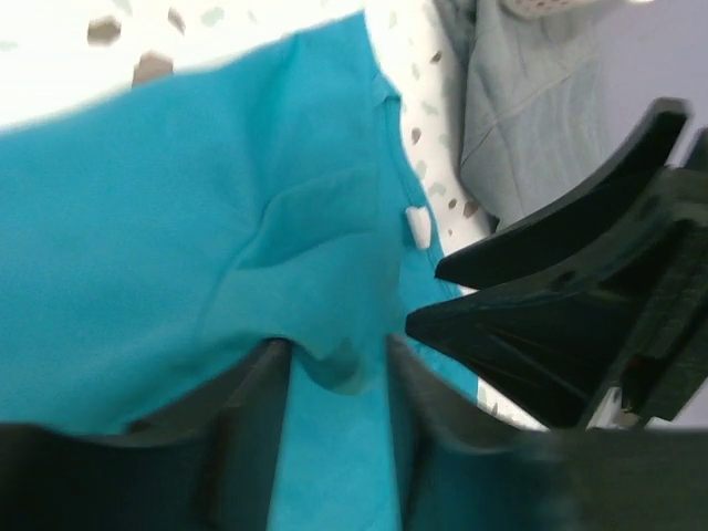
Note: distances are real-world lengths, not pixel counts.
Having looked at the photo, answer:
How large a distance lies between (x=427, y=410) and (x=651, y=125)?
5.51 inches

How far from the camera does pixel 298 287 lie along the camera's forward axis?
0.21 m

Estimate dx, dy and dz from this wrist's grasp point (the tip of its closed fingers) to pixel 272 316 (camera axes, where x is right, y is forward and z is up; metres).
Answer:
(-0.034, 0.056, 0.002)

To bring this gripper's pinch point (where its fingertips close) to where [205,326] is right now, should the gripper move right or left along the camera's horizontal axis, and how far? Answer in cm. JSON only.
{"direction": "left", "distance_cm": 5.9}

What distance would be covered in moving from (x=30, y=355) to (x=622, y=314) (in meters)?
0.20

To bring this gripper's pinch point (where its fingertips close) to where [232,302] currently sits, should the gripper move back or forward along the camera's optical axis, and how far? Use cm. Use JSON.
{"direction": "forward", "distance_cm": 4.4}

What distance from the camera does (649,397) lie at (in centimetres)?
14.1

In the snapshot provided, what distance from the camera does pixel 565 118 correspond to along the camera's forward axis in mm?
406

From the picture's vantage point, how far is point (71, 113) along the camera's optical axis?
0.521 ft

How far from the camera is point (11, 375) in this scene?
0.14 meters

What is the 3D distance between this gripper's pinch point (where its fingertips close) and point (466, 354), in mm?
64

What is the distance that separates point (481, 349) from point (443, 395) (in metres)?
0.09

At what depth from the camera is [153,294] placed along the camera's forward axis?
0.17 meters

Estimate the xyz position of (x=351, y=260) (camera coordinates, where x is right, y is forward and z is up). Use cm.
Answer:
(-0.6, 24.2, 0.5)

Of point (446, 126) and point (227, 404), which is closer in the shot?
point (227, 404)

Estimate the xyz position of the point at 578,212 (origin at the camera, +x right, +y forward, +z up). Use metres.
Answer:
(0.090, 0.179, 0.023)

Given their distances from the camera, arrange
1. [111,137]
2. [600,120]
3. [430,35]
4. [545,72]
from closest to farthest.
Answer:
[111,137] → [430,35] → [545,72] → [600,120]

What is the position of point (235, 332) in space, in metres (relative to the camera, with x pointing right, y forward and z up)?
(-0.056, 0.192, -0.028)

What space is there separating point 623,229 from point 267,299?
0.479 feet

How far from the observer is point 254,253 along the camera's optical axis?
203 mm

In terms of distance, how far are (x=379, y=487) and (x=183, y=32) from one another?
0.27 meters

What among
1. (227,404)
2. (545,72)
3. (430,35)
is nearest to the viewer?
(227,404)

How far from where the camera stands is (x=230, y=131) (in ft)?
0.64

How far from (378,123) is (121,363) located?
0.628ft

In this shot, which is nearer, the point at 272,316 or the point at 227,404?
the point at 227,404

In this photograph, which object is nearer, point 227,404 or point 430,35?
point 227,404

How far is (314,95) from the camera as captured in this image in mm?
228
